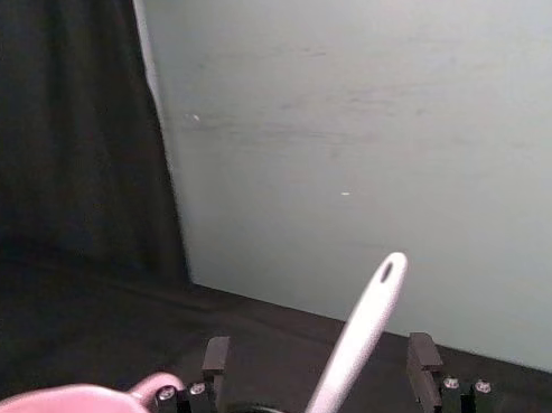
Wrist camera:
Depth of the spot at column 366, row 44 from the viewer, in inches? 25.6in
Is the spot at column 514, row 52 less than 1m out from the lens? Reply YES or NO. YES
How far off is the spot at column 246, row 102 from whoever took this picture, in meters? 0.804m
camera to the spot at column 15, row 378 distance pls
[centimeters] 43.6cm
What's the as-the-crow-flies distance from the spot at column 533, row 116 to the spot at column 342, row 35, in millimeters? 298mm
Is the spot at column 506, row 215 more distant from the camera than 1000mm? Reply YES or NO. NO
